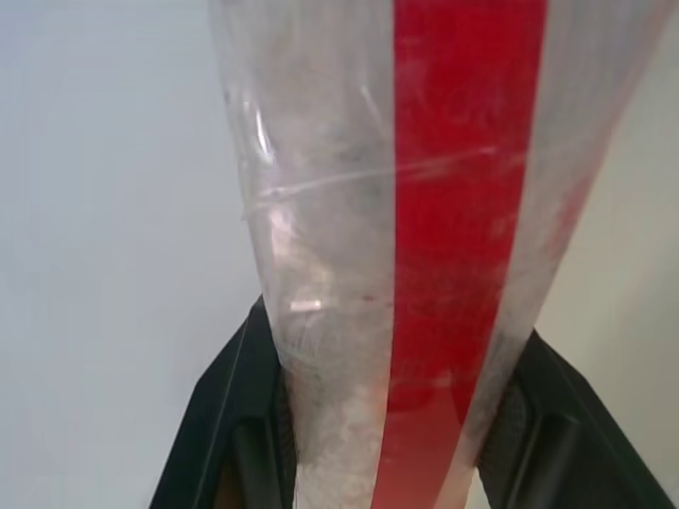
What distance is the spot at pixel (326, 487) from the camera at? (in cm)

7.6 centimetres

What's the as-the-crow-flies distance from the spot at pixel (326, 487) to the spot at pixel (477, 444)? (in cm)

2.8 centimetres

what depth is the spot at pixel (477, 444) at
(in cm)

7.2 centimetres

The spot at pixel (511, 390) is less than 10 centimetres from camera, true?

yes

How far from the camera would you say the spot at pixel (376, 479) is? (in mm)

74 millimetres

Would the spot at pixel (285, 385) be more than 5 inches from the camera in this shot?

no

